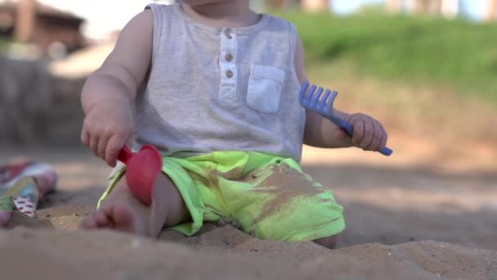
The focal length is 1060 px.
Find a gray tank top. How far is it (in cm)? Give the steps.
Position in the image: (221, 88)
Endpoints: (149, 78), (297, 99)
Span in the image = √((297 - 149)² + (99 - 78)²) = 149 px
Real span ≈ 23.4 cm
Depth = focal length · real span / span in the image = 1060 · 23.4 / 149 = 166.5 cm
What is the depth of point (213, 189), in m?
1.592
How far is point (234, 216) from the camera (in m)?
1.589
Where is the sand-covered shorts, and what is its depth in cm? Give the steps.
Position in the image: (251, 196)
Endpoints: (118, 171), (342, 215)
Span in the image = √((342 - 118)² + (215 - 171)²) = 228 px
Real span ≈ 33.9 cm
Depth = focal length · real span / span in the image = 1060 · 33.9 / 228 = 157.6 cm
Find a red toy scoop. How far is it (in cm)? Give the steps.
Position in the image: (141, 170)
Endpoints: (141, 147), (145, 203)
Span in the image = √((145 - 141)² + (203 - 147)²) = 56 px
Real span ≈ 7.5 cm
Depth = focal length · real span / span in the image = 1060 · 7.5 / 56 = 142.0 cm
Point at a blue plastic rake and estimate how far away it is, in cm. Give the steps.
Position in the image: (327, 108)
Endpoints: (302, 88), (389, 155)
Span in the image = √((389 - 302)² + (155 - 88)²) = 110 px
Real span ≈ 16.5 cm
Depth = focal length · real span / span in the image = 1060 · 16.5 / 110 = 159.0 cm
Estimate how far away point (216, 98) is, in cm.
164.0
